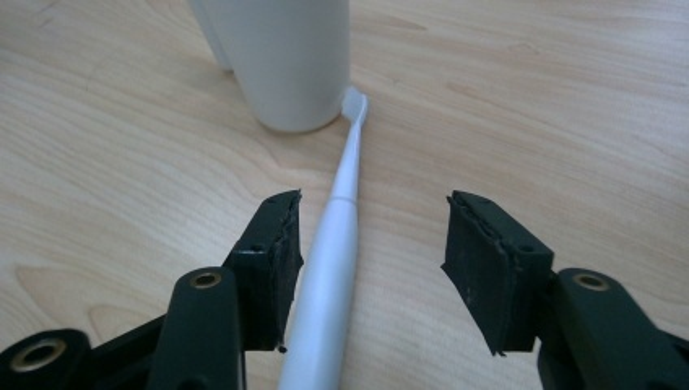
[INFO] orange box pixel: no orange box in view
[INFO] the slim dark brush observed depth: no slim dark brush visible
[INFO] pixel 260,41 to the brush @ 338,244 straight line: 10.5 cm
